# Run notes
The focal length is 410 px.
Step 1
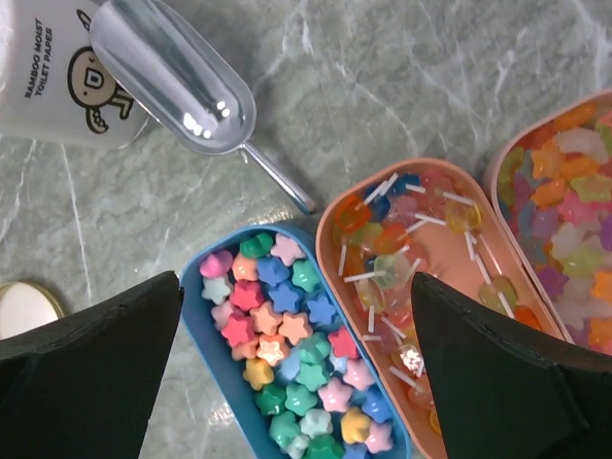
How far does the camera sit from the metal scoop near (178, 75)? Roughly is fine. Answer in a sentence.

The picture puts the metal scoop near (178, 75) at a depth of 26 cm.

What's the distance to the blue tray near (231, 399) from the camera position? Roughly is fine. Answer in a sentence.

The depth of the blue tray near (231, 399) is 27 cm.

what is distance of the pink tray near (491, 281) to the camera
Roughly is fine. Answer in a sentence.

By my estimate, the pink tray near (491, 281) is 25 cm from the camera.

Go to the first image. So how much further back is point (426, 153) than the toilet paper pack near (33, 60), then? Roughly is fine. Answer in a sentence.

Compared with the toilet paper pack near (33, 60), point (426, 153) is farther from the lens by 5 cm.

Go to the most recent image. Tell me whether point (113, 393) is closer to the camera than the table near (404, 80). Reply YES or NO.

YES

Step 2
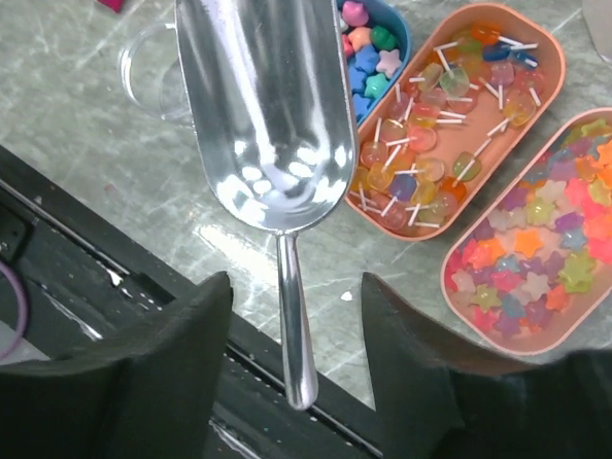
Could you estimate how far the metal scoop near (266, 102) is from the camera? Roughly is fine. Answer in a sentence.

The metal scoop near (266, 102) is at a depth of 14 cm.

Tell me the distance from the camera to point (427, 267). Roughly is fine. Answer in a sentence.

The camera sees point (427, 267) at a depth of 35 cm.

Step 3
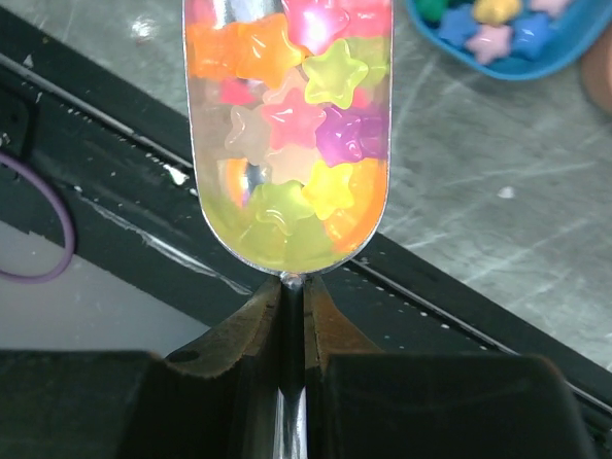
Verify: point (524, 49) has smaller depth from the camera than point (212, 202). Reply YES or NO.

NO

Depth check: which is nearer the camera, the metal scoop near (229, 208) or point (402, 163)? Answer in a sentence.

The metal scoop near (229, 208) and point (402, 163) differ in depth, and the closer of them is the metal scoop near (229, 208).

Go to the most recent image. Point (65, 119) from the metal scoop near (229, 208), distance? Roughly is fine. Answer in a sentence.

In the real scene, point (65, 119) and the metal scoop near (229, 208) are separated by 25 cm, point to point.

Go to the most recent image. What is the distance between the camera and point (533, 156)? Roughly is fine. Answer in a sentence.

Point (533, 156) sits 26 cm from the camera.

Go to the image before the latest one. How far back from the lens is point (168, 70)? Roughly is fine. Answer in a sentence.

Along the camera's viewing axis, point (168, 70) is 41 cm out.

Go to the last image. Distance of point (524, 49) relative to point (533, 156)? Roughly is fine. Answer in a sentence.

The distance of point (533, 156) from point (524, 49) is about 7 cm.

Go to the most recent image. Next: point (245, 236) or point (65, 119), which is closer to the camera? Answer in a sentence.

Point (245, 236) and point (65, 119) differ in depth, and the closer of them is point (245, 236).

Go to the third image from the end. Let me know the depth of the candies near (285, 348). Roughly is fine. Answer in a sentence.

Seen from the camera, the candies near (285, 348) lie at a depth of 28 cm.

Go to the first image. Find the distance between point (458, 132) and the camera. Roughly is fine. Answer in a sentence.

Along the camera's viewing axis, point (458, 132) is 26 cm out.

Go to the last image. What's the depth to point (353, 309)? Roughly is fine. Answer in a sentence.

Relative to the camera, point (353, 309) sits at a depth of 33 cm.

